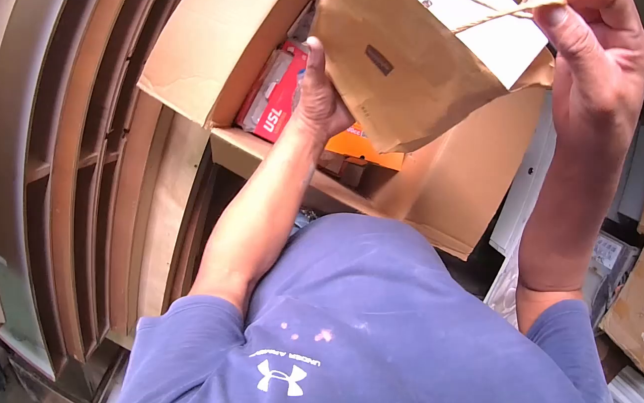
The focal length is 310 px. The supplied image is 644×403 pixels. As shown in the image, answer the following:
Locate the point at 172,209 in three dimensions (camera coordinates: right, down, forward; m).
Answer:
(-0.429, 0.029, 0.803)

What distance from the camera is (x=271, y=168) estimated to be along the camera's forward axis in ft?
1.265

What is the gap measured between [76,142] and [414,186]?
66.4 cm

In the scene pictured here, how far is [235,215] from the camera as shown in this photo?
0.367 m

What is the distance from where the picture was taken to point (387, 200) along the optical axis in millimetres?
630

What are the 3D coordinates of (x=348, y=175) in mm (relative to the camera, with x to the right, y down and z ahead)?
(69, -68, 802)

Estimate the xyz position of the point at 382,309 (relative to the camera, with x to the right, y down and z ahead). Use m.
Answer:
(0.059, 0.109, 0.291)

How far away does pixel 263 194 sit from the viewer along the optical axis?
374 millimetres

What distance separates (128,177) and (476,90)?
2.535 ft

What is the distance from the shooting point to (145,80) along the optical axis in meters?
0.464

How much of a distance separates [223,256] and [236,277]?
0.029 m

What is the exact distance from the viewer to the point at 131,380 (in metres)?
0.194

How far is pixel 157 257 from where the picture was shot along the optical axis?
82.8 centimetres

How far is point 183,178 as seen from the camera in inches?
30.72

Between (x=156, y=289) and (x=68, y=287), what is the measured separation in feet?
1.205

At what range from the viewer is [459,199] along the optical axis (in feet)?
1.812

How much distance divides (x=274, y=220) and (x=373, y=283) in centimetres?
14.8
